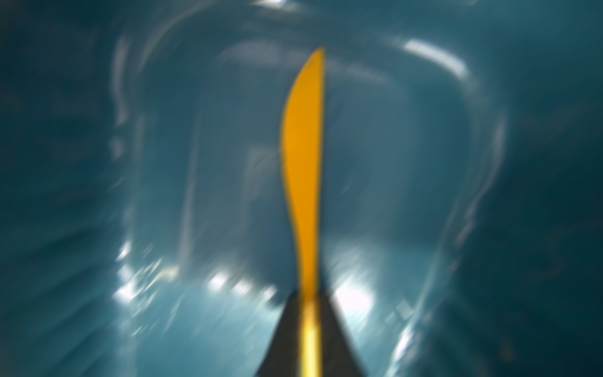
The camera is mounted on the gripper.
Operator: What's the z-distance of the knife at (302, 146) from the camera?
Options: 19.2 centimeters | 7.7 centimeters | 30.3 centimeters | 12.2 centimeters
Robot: 7.7 centimeters
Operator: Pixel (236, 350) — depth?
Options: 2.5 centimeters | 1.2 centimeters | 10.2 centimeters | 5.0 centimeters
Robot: 10.2 centimeters
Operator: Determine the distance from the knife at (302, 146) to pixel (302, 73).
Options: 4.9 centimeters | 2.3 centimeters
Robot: 2.3 centimeters
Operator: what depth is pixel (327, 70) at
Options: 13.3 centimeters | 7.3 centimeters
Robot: 7.3 centimeters
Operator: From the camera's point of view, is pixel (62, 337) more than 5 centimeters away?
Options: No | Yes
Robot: Yes
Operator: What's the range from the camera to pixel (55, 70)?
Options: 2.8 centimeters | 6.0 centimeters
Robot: 6.0 centimeters
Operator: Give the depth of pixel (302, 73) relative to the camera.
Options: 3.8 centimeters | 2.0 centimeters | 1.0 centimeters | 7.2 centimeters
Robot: 7.2 centimeters
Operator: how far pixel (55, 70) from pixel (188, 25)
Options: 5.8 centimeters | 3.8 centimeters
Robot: 3.8 centimeters
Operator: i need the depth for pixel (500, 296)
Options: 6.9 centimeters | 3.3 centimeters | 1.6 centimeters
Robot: 6.9 centimeters
